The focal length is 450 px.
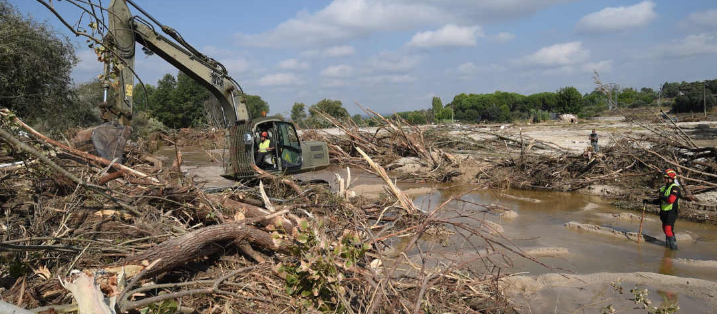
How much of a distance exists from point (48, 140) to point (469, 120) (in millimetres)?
56357

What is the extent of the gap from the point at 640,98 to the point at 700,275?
2704 inches

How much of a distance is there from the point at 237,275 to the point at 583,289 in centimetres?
412

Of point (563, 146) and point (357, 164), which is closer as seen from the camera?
point (357, 164)

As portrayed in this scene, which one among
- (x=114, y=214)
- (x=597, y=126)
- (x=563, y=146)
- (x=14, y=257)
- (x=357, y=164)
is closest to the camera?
(x=14, y=257)

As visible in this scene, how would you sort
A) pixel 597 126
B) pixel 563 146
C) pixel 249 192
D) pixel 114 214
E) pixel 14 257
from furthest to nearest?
pixel 597 126 → pixel 563 146 → pixel 249 192 → pixel 114 214 → pixel 14 257

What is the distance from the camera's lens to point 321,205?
19.4ft

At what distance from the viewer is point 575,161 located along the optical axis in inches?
495

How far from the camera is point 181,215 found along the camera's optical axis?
5.17 metres

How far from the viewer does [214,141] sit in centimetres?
2693

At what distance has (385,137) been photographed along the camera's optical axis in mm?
17772

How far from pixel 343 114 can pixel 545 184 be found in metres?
9.17

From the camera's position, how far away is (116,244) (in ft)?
13.8

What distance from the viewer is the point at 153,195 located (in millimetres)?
5090

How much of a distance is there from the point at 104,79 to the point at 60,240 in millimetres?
1526

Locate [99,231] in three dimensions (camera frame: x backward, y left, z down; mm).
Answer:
(-4459, 2525, 724)

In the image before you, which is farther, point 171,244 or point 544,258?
point 544,258

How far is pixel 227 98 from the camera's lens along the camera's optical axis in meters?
9.96

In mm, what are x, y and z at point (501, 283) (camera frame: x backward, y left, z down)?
(-5256, -1675, 1480)

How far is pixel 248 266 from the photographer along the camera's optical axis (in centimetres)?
433

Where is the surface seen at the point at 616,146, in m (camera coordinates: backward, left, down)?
(-12.37, -7.12, -0.28)

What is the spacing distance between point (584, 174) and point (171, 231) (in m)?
11.3

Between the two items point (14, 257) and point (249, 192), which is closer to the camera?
point (14, 257)
